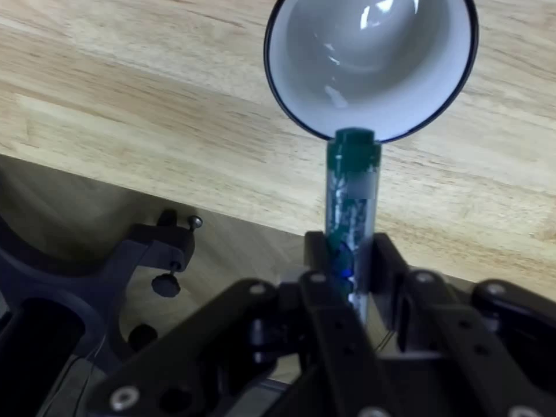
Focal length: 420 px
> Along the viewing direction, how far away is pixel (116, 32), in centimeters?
29.5 centimeters
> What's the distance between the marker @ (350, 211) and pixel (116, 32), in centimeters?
23.4 centimeters
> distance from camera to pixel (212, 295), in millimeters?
1632 millimeters
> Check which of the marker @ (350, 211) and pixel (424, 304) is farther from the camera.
the marker @ (350, 211)
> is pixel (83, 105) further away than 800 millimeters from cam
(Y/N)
N
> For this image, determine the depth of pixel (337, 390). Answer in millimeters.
75 millimeters
